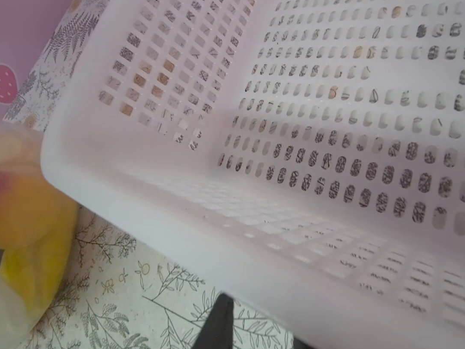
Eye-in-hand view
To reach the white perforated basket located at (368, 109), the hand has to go right.
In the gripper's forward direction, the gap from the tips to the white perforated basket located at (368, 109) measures 4.7 inches.
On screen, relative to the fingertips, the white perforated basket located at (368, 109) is higher.
